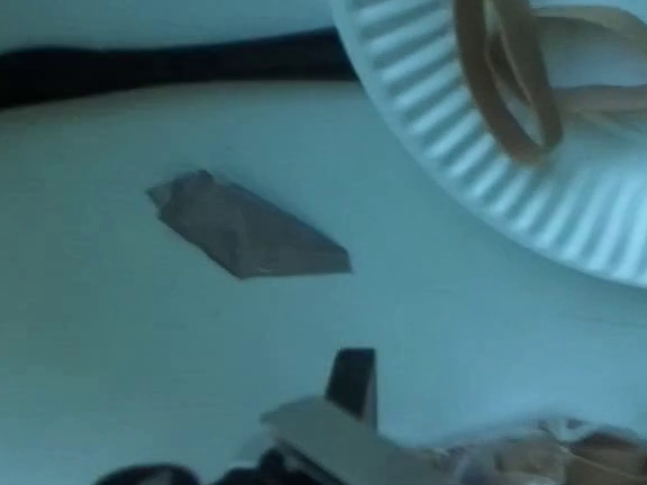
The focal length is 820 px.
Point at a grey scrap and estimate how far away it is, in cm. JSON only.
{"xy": [249, 227], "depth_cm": 29.7}
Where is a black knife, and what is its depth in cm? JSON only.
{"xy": [147, 70], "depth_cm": 26.3}
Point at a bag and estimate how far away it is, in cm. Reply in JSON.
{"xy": [552, 472], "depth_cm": 30.7}
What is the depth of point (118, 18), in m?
0.259
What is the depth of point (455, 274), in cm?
29.6
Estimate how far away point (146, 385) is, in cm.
35.5
